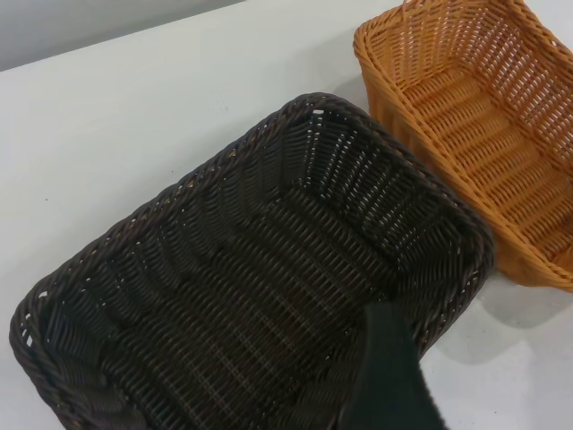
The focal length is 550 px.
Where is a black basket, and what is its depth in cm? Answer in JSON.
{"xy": [260, 296], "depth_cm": 46.3}
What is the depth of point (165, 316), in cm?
44.8
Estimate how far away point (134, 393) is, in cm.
41.6
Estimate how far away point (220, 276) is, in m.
0.47
